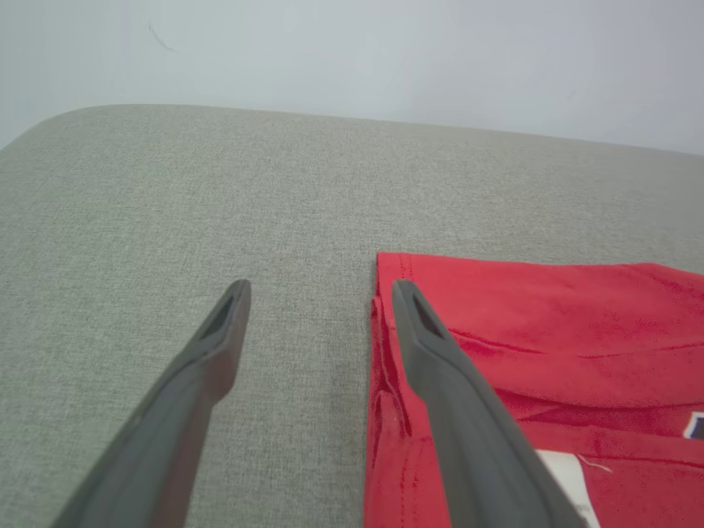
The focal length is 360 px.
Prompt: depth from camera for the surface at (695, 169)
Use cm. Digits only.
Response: 36.2

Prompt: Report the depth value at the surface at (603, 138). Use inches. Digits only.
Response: 22.2

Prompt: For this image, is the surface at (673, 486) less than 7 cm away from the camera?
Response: nope

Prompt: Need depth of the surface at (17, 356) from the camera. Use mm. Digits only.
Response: 148

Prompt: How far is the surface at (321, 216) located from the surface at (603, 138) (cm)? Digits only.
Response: 54.8

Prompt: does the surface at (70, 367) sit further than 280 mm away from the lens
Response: nope

